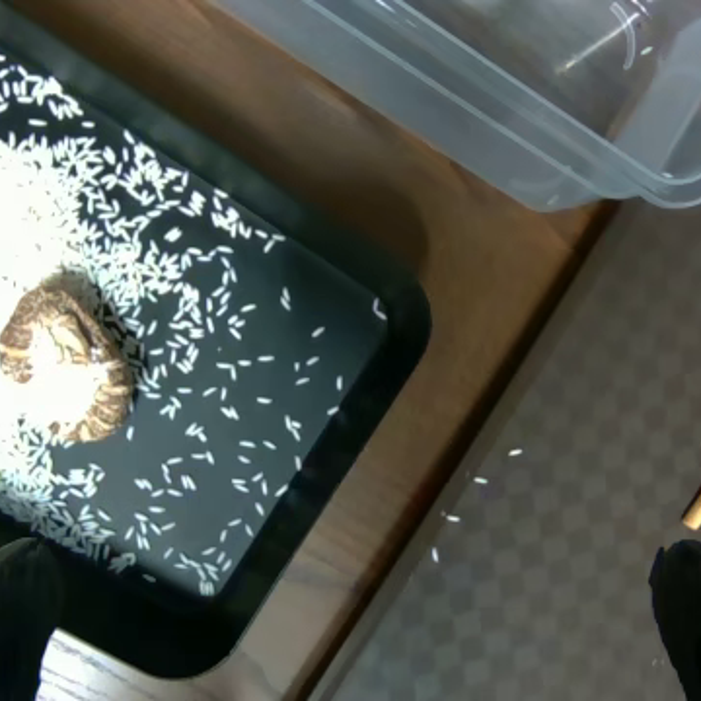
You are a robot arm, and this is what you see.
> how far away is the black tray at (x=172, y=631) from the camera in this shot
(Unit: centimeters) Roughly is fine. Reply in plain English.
27 cm, roughly.
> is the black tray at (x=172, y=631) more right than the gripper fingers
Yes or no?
no
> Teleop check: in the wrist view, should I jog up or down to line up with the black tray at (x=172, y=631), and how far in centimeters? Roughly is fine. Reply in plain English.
Looks like 16 cm down.
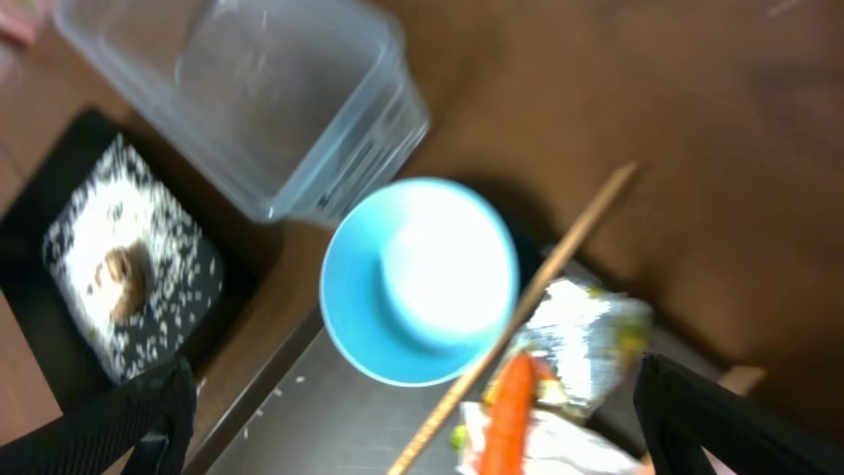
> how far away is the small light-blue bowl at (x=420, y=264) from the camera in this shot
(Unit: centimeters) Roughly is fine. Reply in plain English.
30 cm, roughly.
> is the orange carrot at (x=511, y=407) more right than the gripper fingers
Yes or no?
yes
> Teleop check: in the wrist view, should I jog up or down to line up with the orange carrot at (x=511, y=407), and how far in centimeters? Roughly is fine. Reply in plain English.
Looks like 12 cm down.
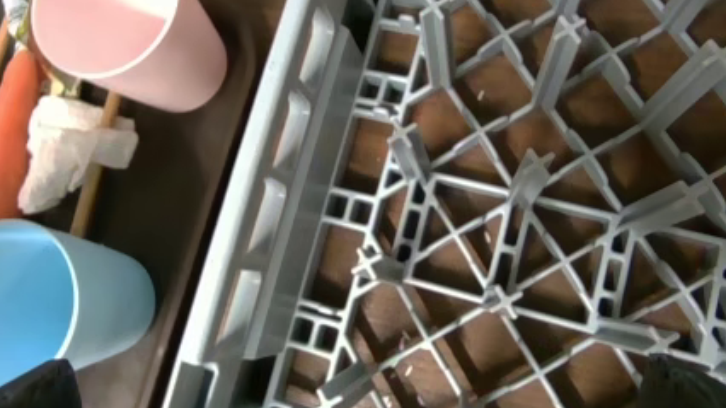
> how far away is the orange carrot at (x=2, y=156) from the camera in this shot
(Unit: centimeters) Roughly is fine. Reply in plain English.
32 cm, roughly.
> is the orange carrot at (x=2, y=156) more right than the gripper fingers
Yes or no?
no
